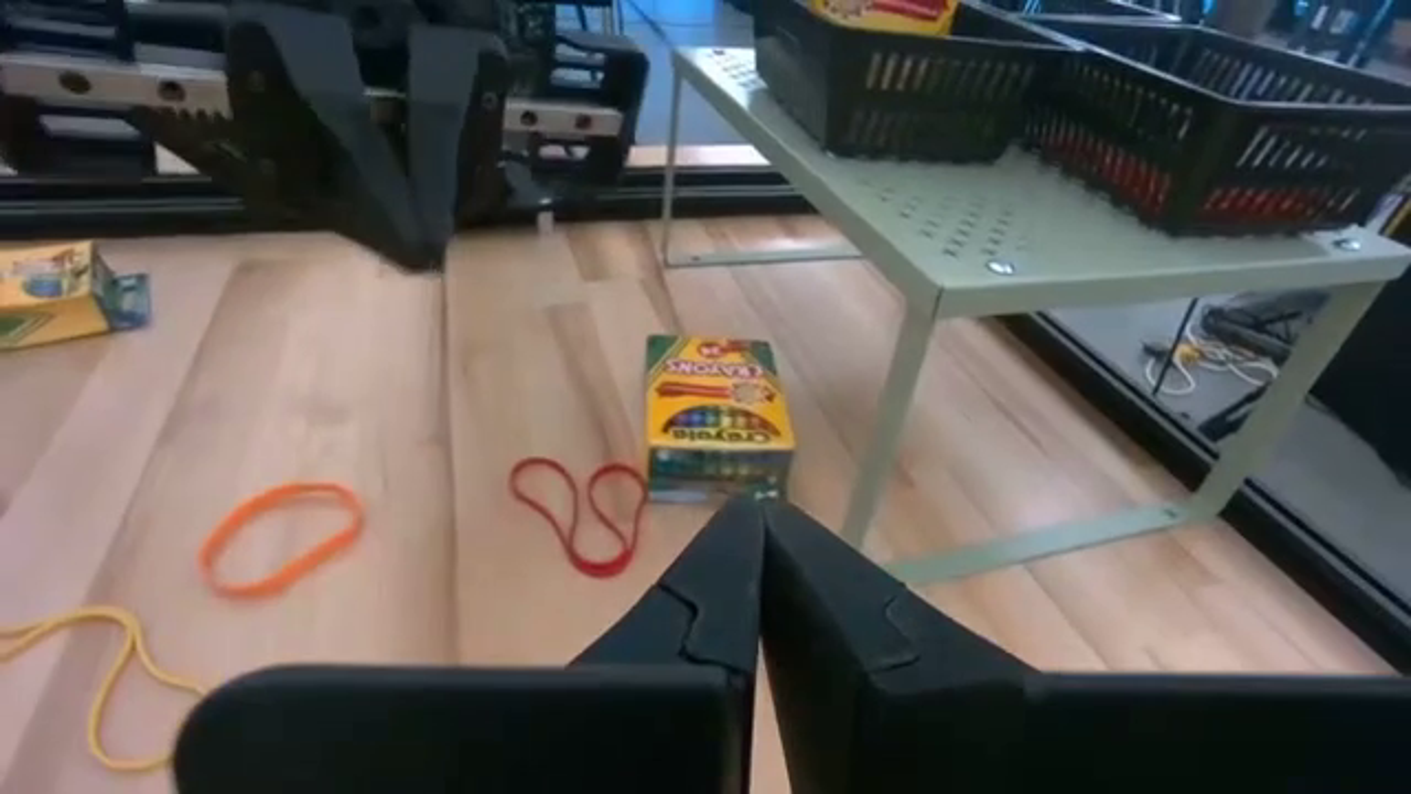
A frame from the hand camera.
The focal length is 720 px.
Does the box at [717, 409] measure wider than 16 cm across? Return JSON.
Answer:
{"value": false}
